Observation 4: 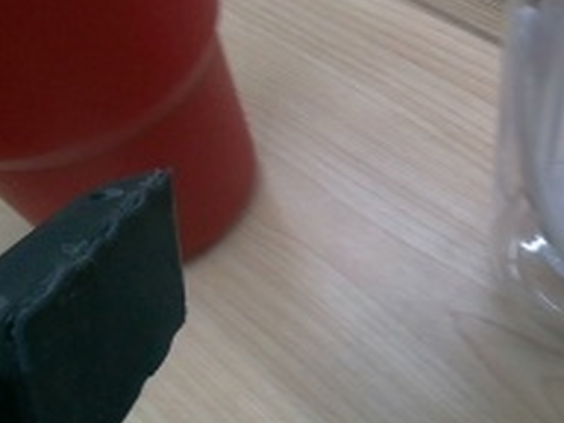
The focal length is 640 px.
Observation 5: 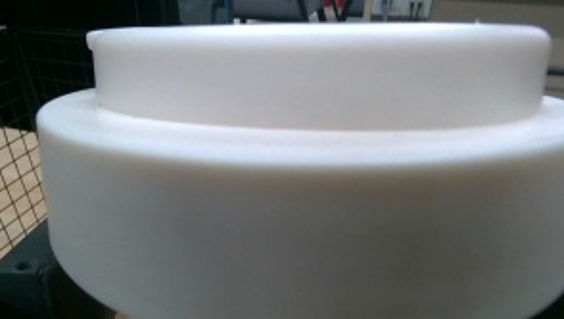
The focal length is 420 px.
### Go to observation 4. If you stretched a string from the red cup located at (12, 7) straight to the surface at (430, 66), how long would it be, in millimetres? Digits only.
158

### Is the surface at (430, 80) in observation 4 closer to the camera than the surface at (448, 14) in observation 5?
yes

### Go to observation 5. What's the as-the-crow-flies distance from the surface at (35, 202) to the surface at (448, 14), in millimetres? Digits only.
1309

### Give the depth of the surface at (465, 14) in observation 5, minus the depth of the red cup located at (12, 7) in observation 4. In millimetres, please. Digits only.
1211

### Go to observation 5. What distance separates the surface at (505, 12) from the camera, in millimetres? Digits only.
1309

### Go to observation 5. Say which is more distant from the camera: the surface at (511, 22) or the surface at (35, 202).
surface at (511, 22)

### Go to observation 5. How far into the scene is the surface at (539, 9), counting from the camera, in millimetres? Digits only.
1290

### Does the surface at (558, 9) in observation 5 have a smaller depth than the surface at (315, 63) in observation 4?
no

